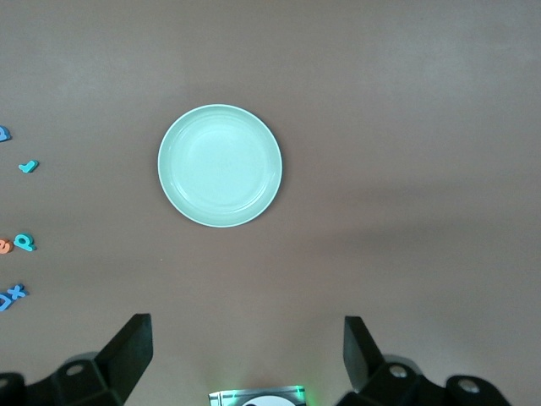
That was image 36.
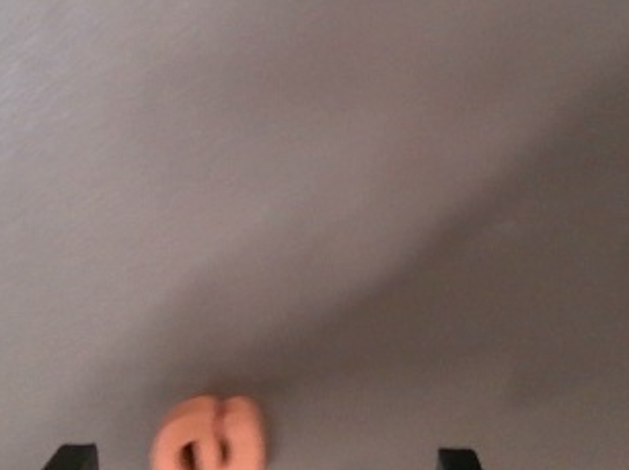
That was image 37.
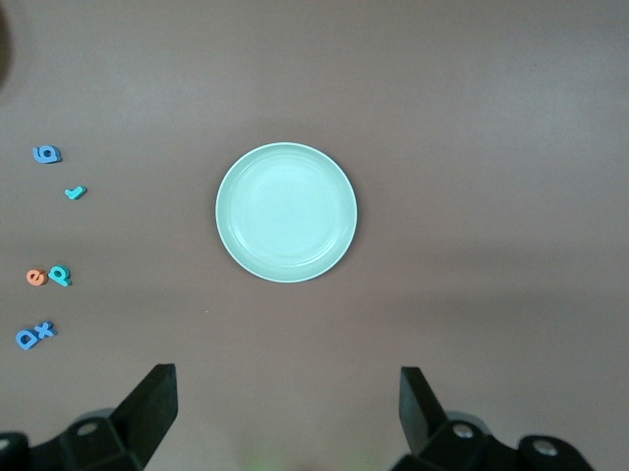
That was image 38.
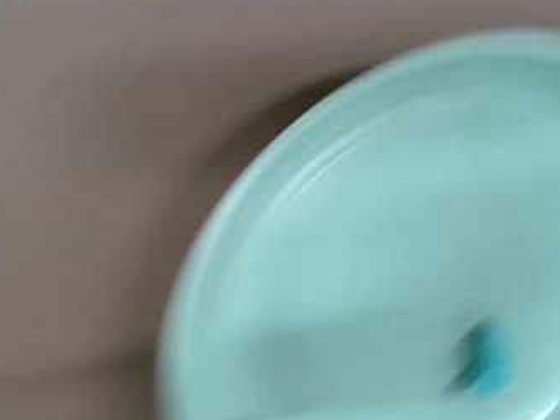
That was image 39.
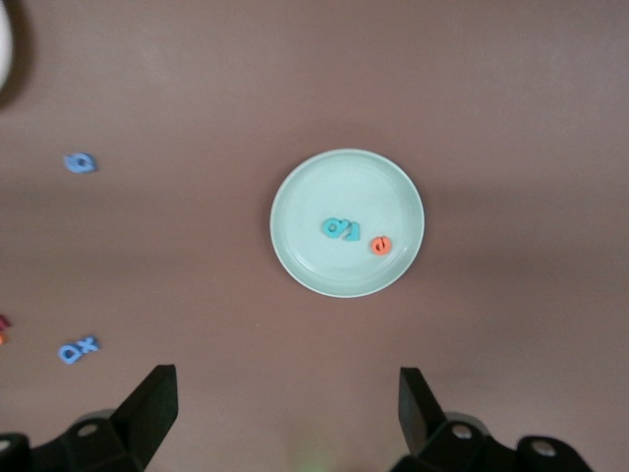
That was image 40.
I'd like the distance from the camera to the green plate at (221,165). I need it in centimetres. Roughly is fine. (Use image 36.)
54 cm.
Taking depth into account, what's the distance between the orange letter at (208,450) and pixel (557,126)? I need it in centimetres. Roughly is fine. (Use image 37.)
It comes to 11 cm.
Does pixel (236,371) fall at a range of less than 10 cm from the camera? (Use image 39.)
no
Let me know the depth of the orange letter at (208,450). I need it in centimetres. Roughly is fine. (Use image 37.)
Approximately 19 cm.
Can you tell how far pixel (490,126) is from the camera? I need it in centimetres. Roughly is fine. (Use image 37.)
18 cm or so.
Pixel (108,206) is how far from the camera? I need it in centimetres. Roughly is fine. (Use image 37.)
The camera is 18 cm from pixel (108,206).
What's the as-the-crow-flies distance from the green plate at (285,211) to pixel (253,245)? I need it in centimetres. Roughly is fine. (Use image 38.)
It's about 7 cm.
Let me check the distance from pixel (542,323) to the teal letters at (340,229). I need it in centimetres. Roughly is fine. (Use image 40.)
roughly 34 cm
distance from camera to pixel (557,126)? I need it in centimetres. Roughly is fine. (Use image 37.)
Roughly 18 cm from the viewpoint.
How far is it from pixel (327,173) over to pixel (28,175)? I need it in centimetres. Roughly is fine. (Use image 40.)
I'd say 40 cm.
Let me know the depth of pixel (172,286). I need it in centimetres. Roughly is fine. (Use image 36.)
Close to 60 cm.
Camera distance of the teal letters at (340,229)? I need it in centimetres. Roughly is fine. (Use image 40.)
Close to 51 cm.
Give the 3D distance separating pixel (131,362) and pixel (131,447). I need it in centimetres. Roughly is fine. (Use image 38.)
They're about 58 cm apart.
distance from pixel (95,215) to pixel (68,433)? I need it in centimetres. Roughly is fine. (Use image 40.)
49 cm or so.
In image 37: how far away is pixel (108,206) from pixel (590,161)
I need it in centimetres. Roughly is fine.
Approximately 11 cm.
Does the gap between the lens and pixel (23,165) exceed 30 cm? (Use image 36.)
yes
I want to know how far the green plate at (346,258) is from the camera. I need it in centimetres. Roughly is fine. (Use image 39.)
Roughly 21 cm from the viewpoint.
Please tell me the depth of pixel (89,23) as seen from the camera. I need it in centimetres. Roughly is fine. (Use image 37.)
I'd estimate 17 cm.
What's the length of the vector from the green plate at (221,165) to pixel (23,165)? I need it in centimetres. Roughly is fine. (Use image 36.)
About 32 cm, straight-line.
